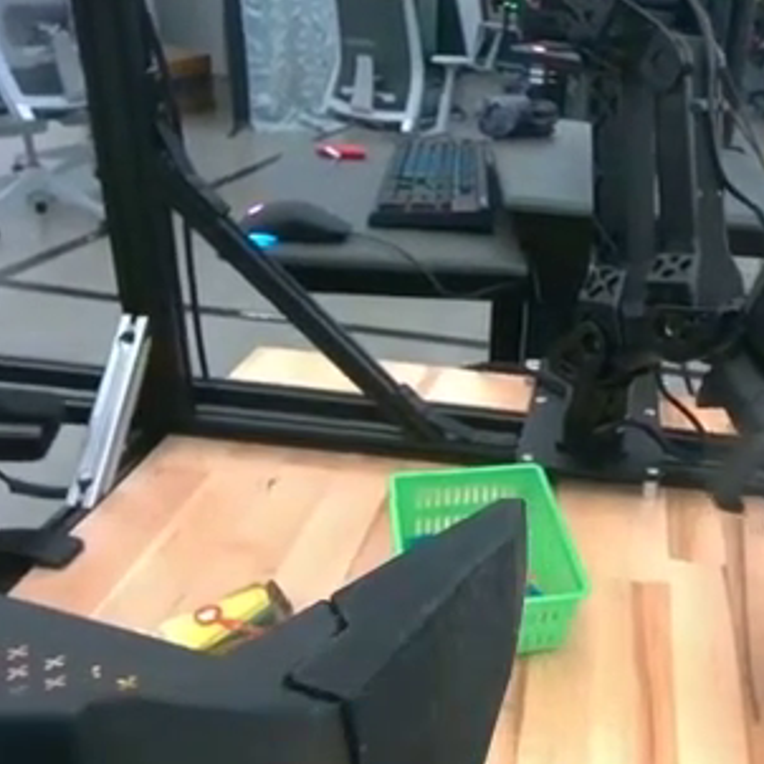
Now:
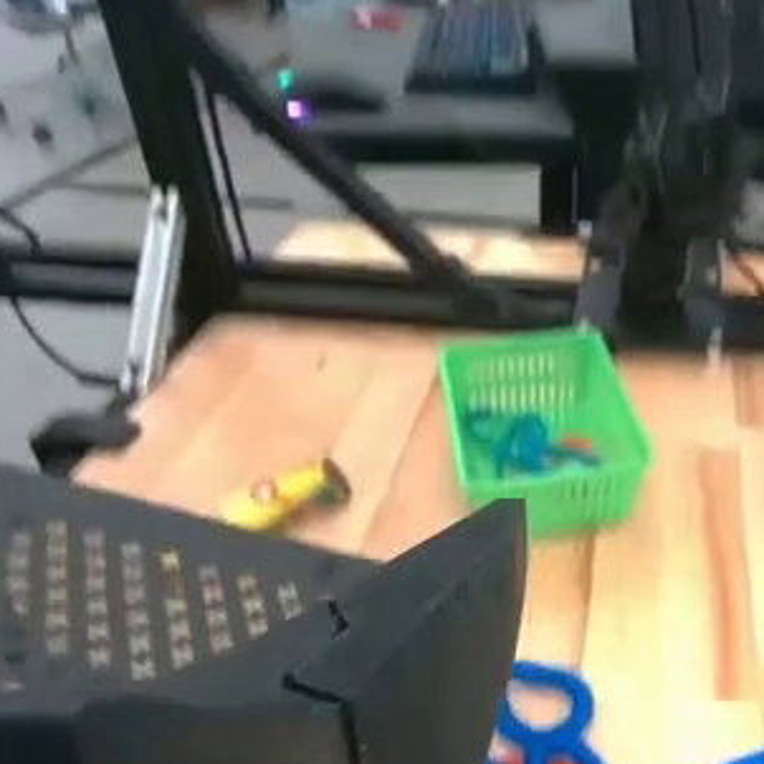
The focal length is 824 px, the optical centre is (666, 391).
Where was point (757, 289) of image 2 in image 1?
[694, 425]
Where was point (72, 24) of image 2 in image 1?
[34, 127]
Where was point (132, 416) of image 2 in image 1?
[76, 534]
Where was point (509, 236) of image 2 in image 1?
[460, 369]
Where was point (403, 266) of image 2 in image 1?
[356, 393]
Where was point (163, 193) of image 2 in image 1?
[131, 319]
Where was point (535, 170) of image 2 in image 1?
[486, 303]
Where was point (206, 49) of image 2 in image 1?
[191, 191]
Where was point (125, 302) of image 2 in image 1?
[79, 418]
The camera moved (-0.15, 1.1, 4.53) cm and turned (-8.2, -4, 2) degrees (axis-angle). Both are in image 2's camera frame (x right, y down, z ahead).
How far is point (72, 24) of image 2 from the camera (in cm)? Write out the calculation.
In image 1: (34, 127)
Lens distortion: too large to triangulate
Depth ≈ 307.8 cm
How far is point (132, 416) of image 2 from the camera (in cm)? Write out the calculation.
In image 1: (76, 534)
Lens distortion: too large to triangulate
Depth ≈ 56.1 cm
